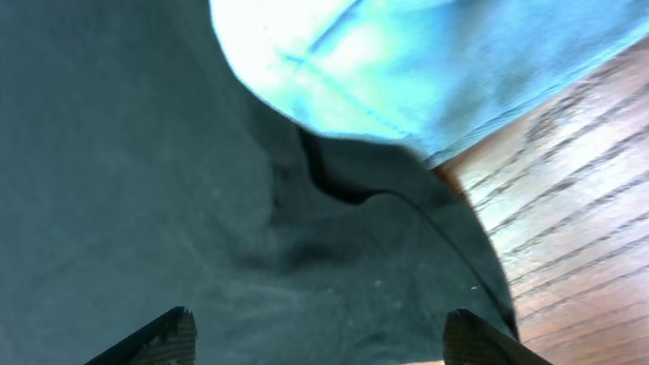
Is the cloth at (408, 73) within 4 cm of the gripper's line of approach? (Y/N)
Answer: N
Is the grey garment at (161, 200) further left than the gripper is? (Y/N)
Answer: Y
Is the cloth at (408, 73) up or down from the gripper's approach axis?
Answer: It's up in the gripper's frame.
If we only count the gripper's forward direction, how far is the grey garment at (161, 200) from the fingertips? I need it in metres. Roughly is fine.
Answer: 0.07 m ahead.
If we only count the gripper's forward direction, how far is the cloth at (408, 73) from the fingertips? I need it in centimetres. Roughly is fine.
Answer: Approx. 2 cm.
